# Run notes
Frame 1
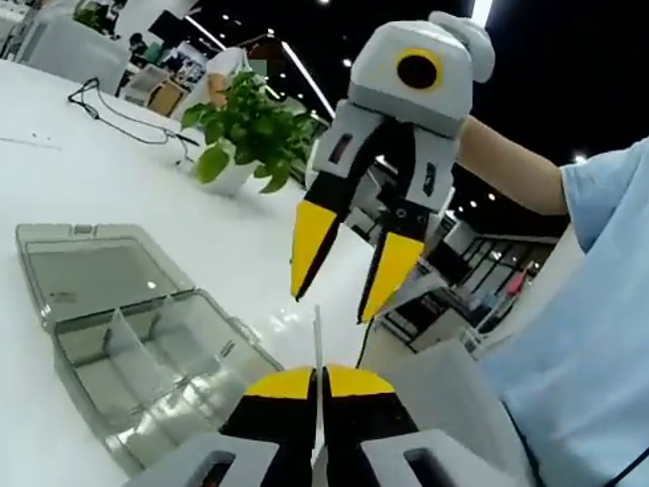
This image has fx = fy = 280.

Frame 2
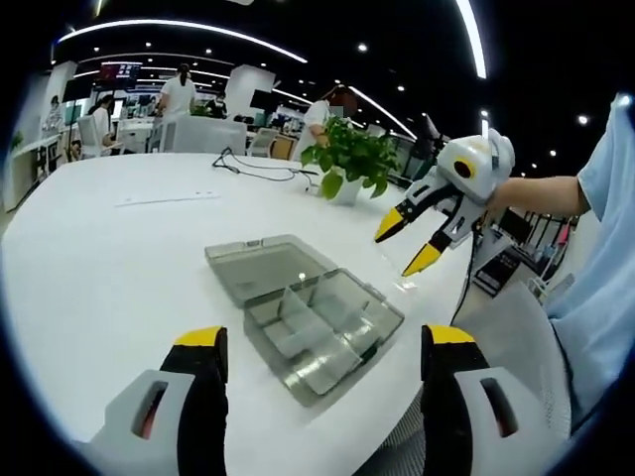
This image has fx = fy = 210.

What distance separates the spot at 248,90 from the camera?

about 411.5 centimetres

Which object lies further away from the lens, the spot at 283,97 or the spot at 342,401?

the spot at 283,97

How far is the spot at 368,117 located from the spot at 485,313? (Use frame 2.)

about 552.0 centimetres

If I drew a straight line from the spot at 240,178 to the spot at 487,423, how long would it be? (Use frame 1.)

about 70.7 centimetres

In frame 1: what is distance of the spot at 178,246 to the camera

about 35.9 centimetres

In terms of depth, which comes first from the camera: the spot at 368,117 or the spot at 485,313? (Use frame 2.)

the spot at 485,313

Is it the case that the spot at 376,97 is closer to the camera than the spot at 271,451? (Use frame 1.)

no

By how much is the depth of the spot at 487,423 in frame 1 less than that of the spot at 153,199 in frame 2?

17.7 centimetres

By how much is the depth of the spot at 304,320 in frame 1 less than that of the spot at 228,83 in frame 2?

341.6 centimetres

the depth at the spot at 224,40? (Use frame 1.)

about 429.5 centimetres

